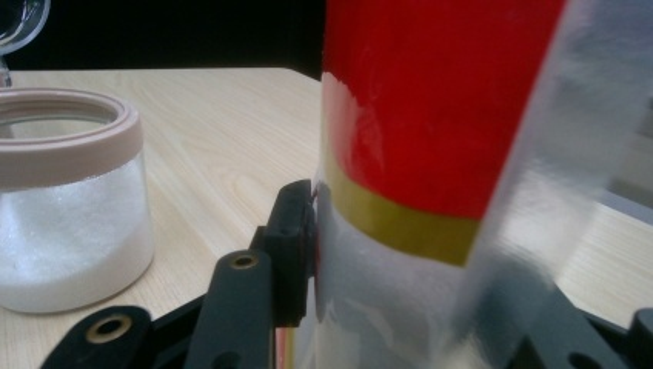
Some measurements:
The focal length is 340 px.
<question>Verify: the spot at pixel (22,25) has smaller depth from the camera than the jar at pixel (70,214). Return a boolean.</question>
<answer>false</answer>
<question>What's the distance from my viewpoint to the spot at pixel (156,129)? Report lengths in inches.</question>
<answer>The spot at pixel (156,129) sits 14.7 inches from the camera.</answer>
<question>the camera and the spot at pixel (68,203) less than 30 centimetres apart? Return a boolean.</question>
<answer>true</answer>
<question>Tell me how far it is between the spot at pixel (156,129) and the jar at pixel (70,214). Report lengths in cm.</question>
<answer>The estimated distance from the jar at pixel (70,214) to the spot at pixel (156,129) is 25.0 centimetres.</answer>
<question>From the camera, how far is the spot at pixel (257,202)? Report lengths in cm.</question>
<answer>The spot at pixel (257,202) has a depth from the camera of 28.4 centimetres.</answer>
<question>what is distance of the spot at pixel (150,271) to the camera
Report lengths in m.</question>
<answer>From where the picture was taken, the spot at pixel (150,271) is about 0.201 metres away.</answer>
